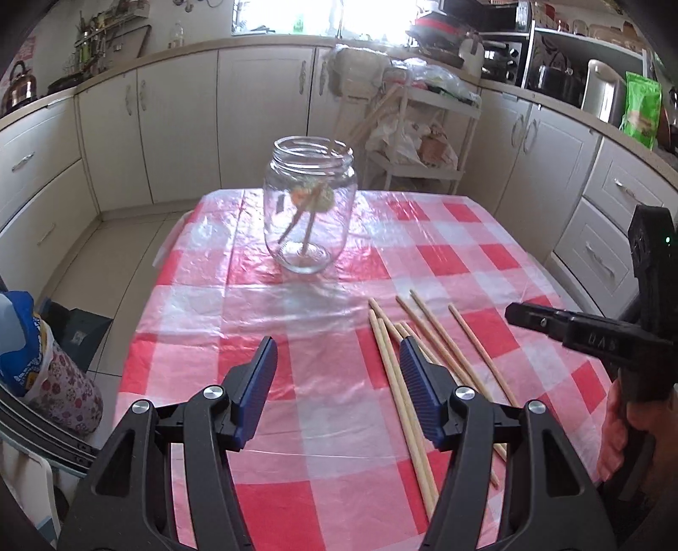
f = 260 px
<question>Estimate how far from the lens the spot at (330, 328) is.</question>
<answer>About 21.4 cm from the camera.</answer>
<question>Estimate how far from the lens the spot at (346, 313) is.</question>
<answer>About 22.7 cm from the camera.</answer>
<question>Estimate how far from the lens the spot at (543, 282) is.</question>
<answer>About 29.7 cm from the camera.</answer>
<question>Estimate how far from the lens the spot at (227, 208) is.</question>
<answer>About 33.0 cm from the camera.</answer>
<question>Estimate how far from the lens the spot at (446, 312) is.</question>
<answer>About 24.2 cm from the camera.</answer>
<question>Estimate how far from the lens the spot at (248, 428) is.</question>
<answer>About 7.3 cm from the camera.</answer>
